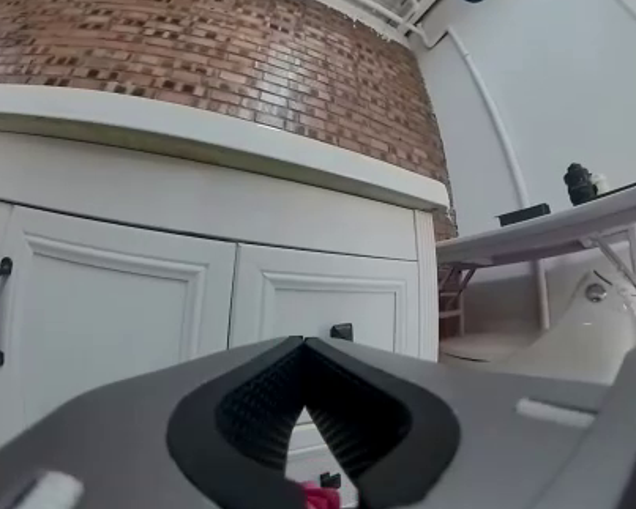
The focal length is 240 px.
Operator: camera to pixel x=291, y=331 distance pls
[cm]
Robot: The depth is 28.8 centimetres.
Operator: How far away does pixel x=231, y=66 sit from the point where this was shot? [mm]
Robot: Roughly 759 millimetres from the viewpoint.
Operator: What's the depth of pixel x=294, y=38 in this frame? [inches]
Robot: It's 36.4 inches away.
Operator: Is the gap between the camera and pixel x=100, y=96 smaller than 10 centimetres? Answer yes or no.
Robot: no
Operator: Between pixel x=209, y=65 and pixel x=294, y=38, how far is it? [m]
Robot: Straight line: 0.524 metres.
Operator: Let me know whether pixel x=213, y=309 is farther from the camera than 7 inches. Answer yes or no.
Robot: yes
